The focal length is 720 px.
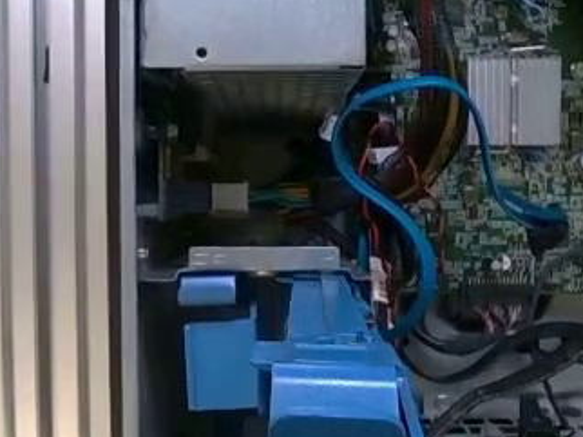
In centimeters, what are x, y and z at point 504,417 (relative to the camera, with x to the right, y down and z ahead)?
(10.5, 9.8, 35.6)

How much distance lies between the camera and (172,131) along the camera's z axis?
22.7cm

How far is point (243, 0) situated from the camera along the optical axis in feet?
0.648

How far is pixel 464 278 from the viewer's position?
13.60 inches

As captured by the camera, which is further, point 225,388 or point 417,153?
point 417,153

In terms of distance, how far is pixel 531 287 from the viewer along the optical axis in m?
0.345

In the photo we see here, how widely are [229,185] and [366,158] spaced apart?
70 millimetres

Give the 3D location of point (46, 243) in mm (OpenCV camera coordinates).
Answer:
(-126, 13, 364)

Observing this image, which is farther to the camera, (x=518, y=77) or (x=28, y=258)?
(x=28, y=258)

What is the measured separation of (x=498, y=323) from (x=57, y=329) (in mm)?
220

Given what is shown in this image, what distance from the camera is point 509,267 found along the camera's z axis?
34.7 centimetres

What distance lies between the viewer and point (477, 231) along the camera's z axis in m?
0.347

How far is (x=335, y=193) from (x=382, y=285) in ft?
0.138

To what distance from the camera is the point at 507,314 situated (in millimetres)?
344

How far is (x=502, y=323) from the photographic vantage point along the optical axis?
0.343m

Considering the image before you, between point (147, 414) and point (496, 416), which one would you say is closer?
point (147, 414)

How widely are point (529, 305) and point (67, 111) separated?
0.814 feet
